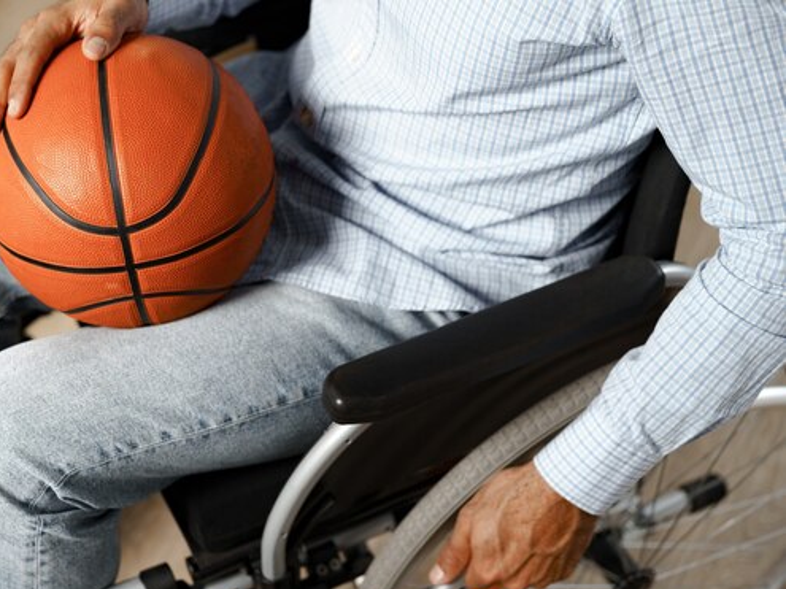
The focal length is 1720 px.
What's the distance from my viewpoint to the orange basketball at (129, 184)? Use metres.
About 1.36 m

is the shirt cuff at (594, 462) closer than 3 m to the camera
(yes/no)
Yes

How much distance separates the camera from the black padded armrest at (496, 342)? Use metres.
About 1.33 m

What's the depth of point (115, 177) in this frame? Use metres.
About 1.36 m

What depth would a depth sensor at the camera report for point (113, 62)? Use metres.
About 1.40 m

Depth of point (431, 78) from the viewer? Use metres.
About 1.45 m

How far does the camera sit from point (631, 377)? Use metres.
About 1.37 m

